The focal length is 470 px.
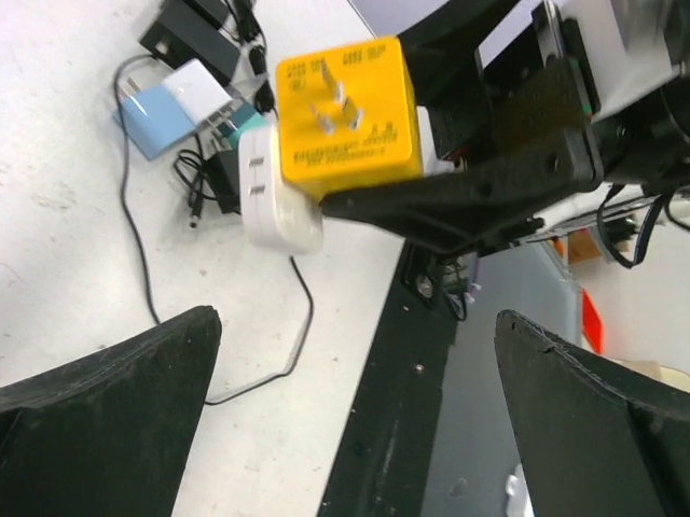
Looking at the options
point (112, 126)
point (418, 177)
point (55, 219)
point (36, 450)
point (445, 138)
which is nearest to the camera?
point (36, 450)

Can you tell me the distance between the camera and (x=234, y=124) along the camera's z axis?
1.357ft

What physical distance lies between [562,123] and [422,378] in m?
0.400

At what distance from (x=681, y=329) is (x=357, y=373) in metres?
2.579

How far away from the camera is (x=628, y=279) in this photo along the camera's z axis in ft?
8.866

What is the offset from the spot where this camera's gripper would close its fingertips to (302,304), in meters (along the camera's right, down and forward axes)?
(-0.043, 0.025, 0.297)

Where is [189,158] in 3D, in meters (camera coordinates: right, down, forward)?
(-0.128, -0.082, 0.393)

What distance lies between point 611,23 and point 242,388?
1.105 ft

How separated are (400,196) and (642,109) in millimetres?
139

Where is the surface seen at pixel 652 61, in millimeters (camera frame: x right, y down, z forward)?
(118, -75, 171)

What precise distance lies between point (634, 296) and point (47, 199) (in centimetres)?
298.6

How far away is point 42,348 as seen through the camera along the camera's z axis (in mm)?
289

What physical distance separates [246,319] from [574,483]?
1.099 ft

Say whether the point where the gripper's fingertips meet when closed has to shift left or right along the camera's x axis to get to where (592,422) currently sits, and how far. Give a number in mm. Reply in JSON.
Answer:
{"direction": "right", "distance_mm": 40}

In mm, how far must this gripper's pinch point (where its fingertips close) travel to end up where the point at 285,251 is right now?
88

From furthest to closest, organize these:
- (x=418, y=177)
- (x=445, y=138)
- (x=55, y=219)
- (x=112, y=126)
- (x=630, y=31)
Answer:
(x=112, y=126) > (x=55, y=219) > (x=445, y=138) > (x=418, y=177) > (x=630, y=31)

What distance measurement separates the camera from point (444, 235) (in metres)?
0.255

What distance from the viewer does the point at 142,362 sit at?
10.3 cm

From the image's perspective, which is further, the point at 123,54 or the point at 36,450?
the point at 123,54

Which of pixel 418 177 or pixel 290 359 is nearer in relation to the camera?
pixel 418 177

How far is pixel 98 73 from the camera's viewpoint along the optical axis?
1.191 ft

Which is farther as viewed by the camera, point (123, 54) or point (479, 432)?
point (479, 432)

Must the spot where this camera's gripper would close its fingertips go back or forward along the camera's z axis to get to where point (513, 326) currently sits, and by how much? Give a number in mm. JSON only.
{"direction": "back", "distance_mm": 22}

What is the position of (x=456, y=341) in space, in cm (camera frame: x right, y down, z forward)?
(15.2, 11.3, 62.2)

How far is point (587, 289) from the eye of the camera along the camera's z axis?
9.304 feet

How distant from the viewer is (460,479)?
0.548 m

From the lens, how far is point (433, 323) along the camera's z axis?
1.940 ft
